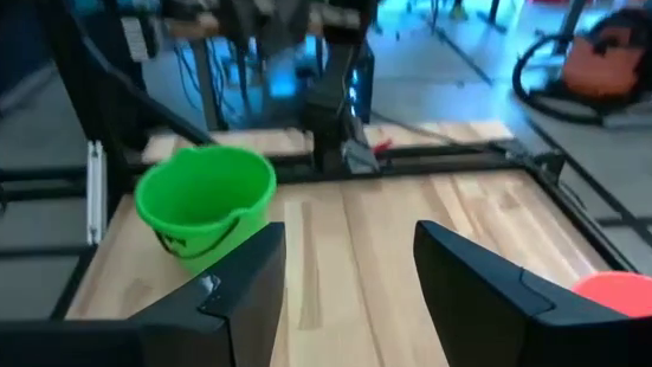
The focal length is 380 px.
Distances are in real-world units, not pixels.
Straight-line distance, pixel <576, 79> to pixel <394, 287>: 2.988 m.
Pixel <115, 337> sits 0.034 m from the camera.
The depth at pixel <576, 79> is 2.775 m.
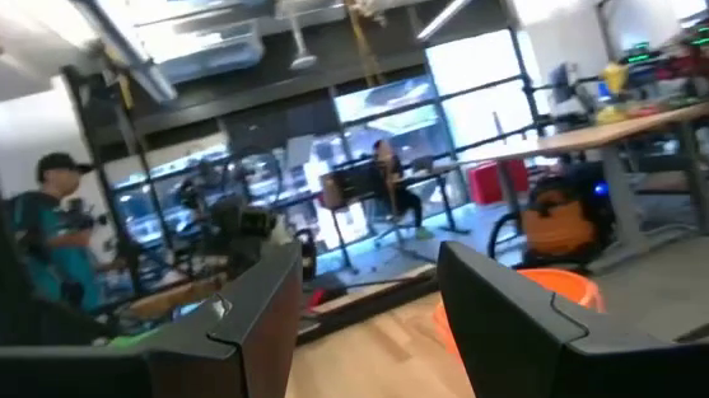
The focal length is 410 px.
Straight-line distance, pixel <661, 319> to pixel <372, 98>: 3.984 m.
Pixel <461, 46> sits 5.398 m from the camera.
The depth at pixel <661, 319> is 2.034 m.
